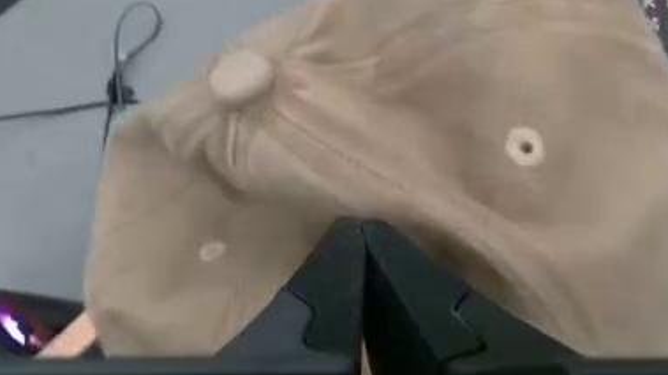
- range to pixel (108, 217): 0.139 m
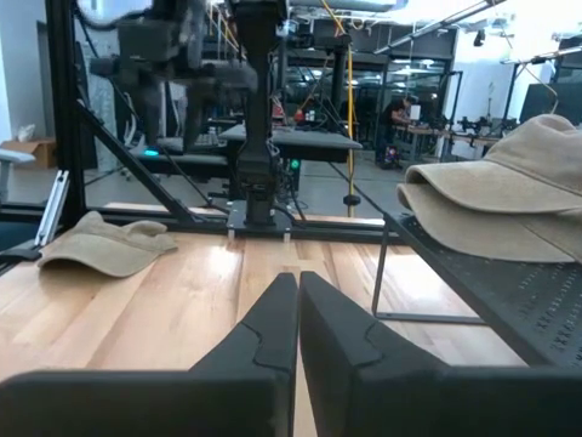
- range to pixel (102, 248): 0.554 m
